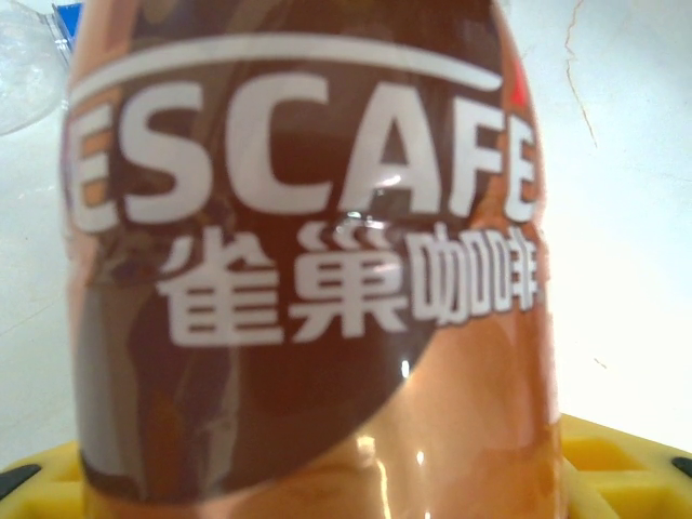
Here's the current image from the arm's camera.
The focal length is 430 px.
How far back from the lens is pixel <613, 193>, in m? 0.262 metres.
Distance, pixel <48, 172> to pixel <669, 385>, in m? 0.336 metres.
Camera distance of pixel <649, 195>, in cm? 26.6 centimetres.
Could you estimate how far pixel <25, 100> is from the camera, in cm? 22.0 centimetres.
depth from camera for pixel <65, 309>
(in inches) 7.4 inches.
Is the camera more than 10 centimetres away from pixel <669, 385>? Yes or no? Yes.
